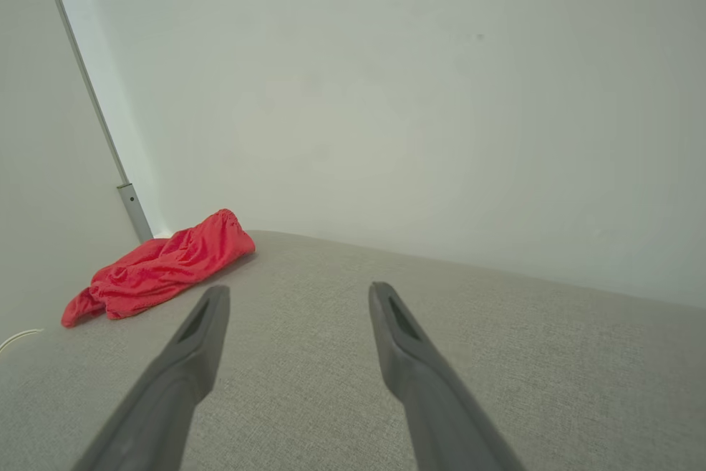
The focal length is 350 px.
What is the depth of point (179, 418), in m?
0.074
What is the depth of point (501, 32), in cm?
42.0
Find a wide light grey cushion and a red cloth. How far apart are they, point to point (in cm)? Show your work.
Wide light grey cushion: at (618, 381), depth ≈ 23.0 cm
Red cloth: at (172, 262), depth ≈ 46.6 cm
Gap across the image ≈ 40.8 cm
Depth gap = 46.6 - 23.0 = 23.6 cm
Total distance = √(gap across the image² + depth gap²) = √(40.8² + 23.6²) = 47.1 cm
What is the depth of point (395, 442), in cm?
22.0
